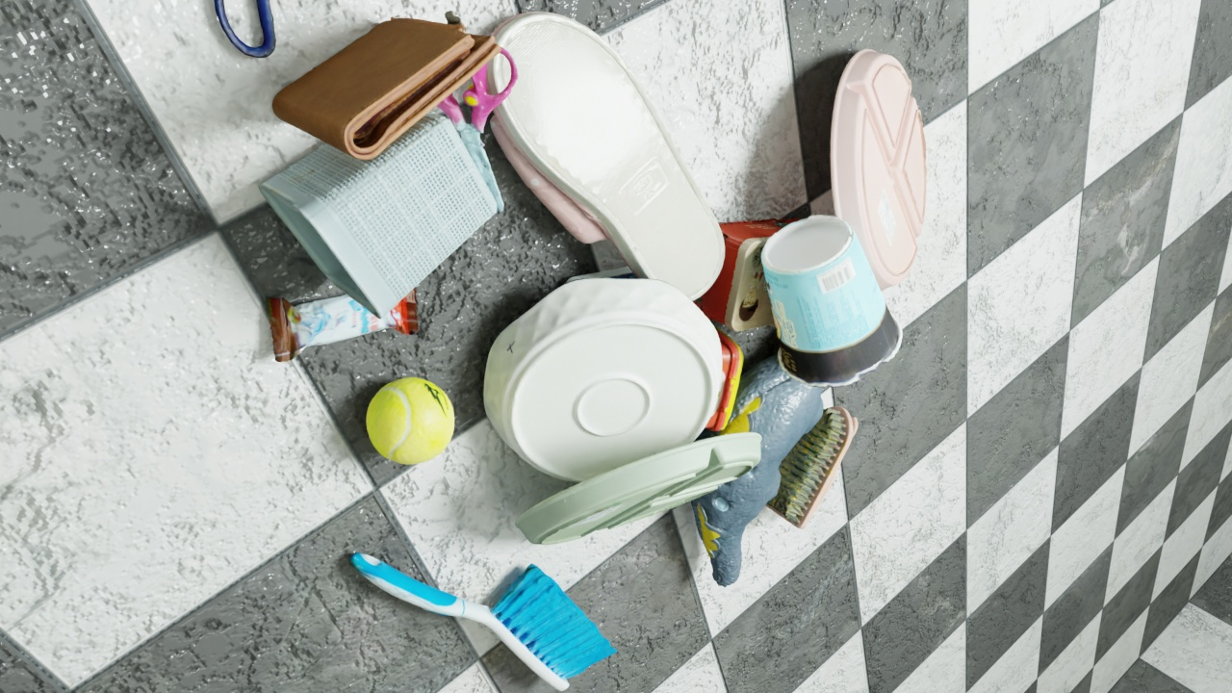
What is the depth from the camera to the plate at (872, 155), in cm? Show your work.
Edge pixels: (880, 52), (880, 286)
Real size across the line of sight ≈ 22.3 cm
Size in pixels = 286 - 52 = 234 px
Focal length ≈ 880 px
Distance = focal length × real size / size in pixels = 880 × 22.3 / 234 = 83.9 cm
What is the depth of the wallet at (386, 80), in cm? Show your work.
Edge pixels: (273, 109), (499, 47)
Real size across the line of sight ≈ 13.8 cm
Size in pixels = √((499 - 273)² + (109 - 47)²) = 234 px
Distance = focal length × real size / size in pixels = 880 × 13.8 / 234 = 51.9 cm
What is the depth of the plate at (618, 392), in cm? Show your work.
Edge pixels: (483, 379), (724, 379)
Real size across the line of sight ≈ 20.1 cm
Size in pixels = 724 - 483 = 241 px
Distance = focal length × real size / size in pixels = 880 × 20.1 / 241 = 73.4 cm
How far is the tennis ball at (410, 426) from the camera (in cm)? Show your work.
Edge pixels: (365, 421), (455, 421)
Real size across the line of sight ≈ 6.8 cm
Size in pixels = 455 - 365 = 90 px
Distance = focal length × real size / size in pixels = 880 × 6.8 / 90 = 66.5 cm
